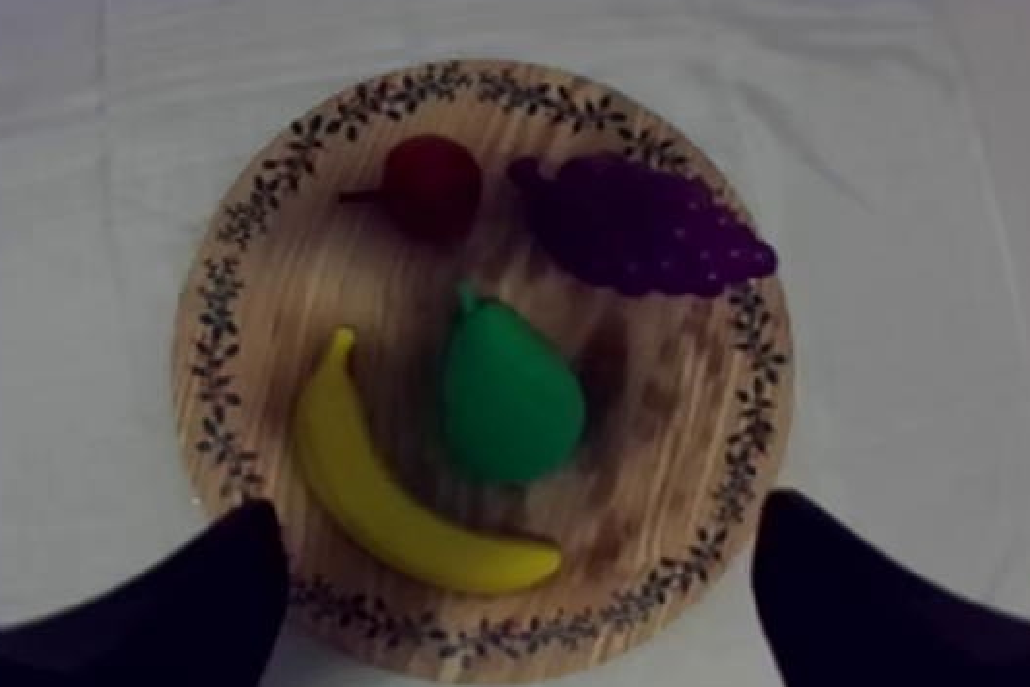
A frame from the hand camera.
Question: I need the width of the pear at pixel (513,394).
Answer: approx. 2 inches

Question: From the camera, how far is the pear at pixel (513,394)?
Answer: approx. 12 inches

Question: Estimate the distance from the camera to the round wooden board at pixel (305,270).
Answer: approx. 13 inches

